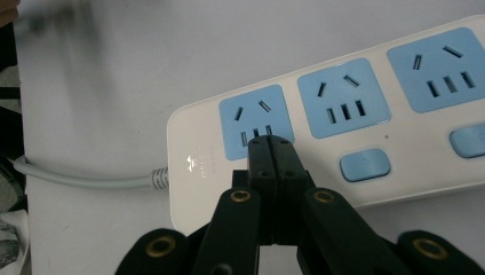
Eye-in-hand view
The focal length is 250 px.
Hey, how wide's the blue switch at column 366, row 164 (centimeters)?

around 1.1 centimetres

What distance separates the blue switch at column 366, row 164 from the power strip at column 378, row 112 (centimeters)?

around 2.4 centimetres

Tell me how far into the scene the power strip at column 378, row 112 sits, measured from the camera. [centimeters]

around 10.8 centimetres

